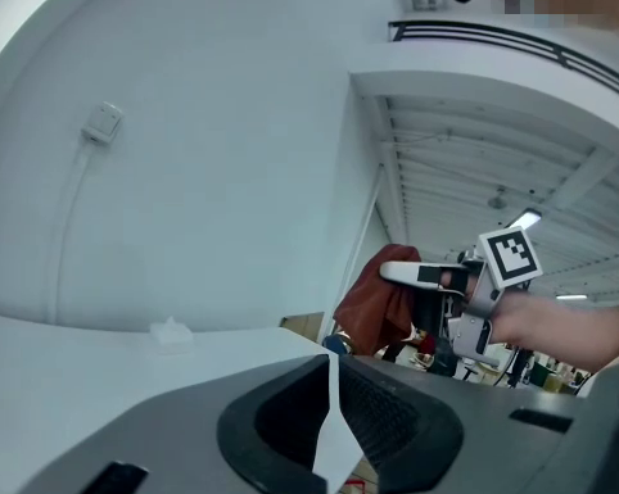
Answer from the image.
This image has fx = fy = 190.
**Question:** Tell me how far into the scene the spot at pixel (459,234) sits, measured from the camera. No need to be exact.
**Answer:** 10 ft, roughly.

**Question:** distance camera the spot at pixel (443,226)
No need to be exact.
**Answer:** The spot at pixel (443,226) sits about 10 ft away.

**Question:** checking depth order, the spot at pixel (307,249) or the spot at pixel (433,203) nearer the camera?
**Answer:** The spot at pixel (307,249) is the nearer one.

**Question:** How far are the spot at pixel (393,99) and the spot at pixel (433,203) from each other? No need to be exact.
**Answer:** ~6 ft

**Question:** Work out how far the spot at pixel (393,99) is from the camera's viewpoint. No need to be exact.
**Answer:** Looks like 5 ft.

**Question:** So how far is the spot at pixel (405,162) from the spot at pixel (459,234)? No need to be exact.
**Answer:** Roughly 6 ft.

**Question:** Quick check: how far is the spot at pixel (443,226) from the spot at pixel (266,186)? No need to be exact.
**Answer:** Close to 11 ft.

